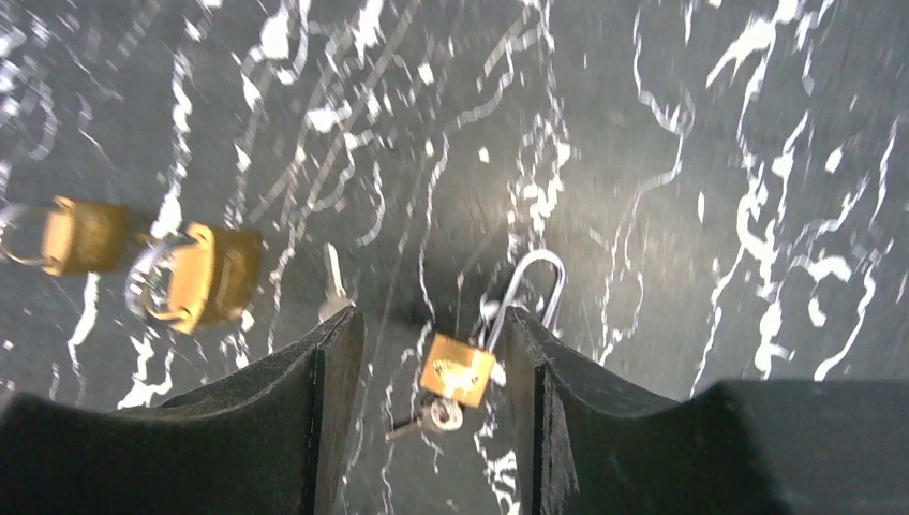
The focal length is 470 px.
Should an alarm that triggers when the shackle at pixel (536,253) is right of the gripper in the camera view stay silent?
No
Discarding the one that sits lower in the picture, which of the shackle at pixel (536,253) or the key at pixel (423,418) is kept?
The shackle
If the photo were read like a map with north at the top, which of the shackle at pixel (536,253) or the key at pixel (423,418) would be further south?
The key
